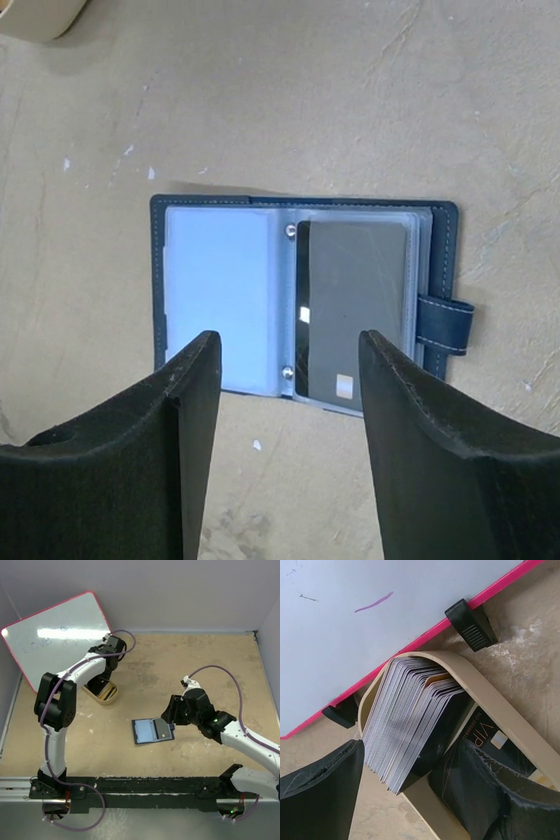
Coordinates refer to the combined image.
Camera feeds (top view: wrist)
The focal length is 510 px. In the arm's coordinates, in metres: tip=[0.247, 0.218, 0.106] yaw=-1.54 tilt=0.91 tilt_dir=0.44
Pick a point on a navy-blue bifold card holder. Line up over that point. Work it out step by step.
Navy-blue bifold card holder: at (303, 298)
Where the gripper would land: (376, 309)
Gap right in the image ≈ -0.036 m
Gap up in the image ≈ 0.003 m
Image right, in the arm's axes = (cos(yaw), sin(yaw)) = (cos(-1.54), sin(-1.54)) = (0.031, -1.000)
Image up, in the arm's axes = (-sin(yaw), cos(yaw)) = (1.000, 0.031)
Move = gap right * image right + gap up * image up = -0.036 * (0.031, -1.000) + 0.003 * (1.000, 0.031) = (0.002, 0.036) m
Target = tip + move = (0.247, 0.218) + (0.002, 0.036) = (0.249, 0.254) m
Length of the move = sqrt(0.002^2 + 0.036^2) = 0.036 m
Already lined up (within 0.02 m)? 0.036 >= 0.02, so no
